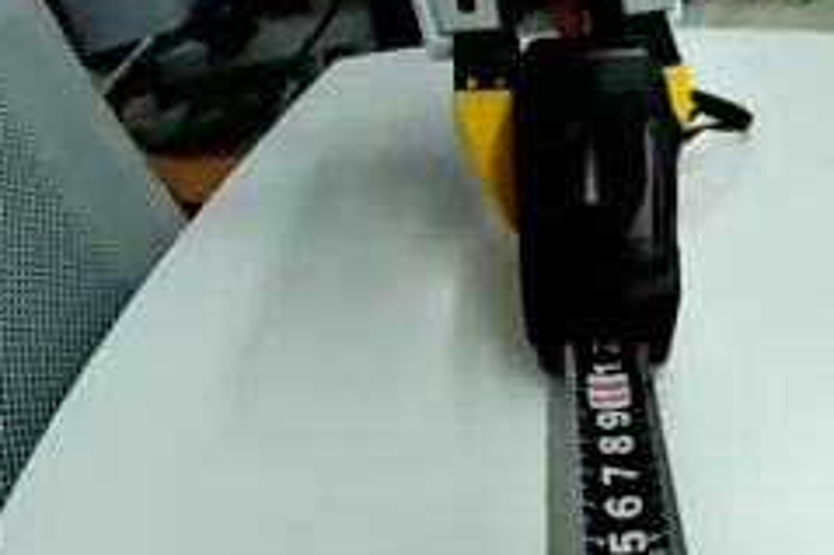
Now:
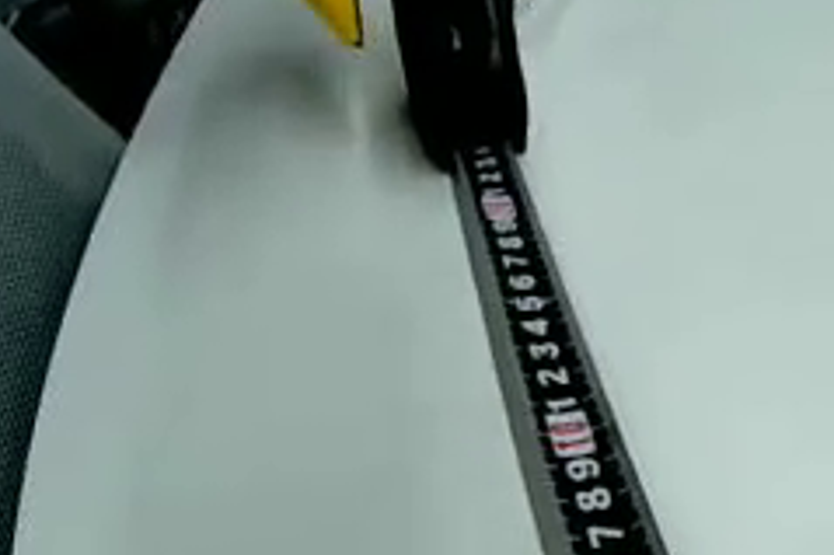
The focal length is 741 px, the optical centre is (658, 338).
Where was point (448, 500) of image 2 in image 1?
out of view
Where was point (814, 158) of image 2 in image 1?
out of view
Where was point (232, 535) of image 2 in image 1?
out of view
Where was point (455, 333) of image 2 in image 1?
out of view
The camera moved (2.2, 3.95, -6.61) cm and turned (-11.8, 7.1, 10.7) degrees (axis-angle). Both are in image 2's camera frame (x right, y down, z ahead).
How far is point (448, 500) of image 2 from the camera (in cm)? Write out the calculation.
Same point in image 1: out of view, so can't triangulate
Depth: about 18.0 cm
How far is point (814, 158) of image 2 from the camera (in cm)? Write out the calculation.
Same point in image 1: out of view, so can't triangulate
Depth: about 25.9 cm
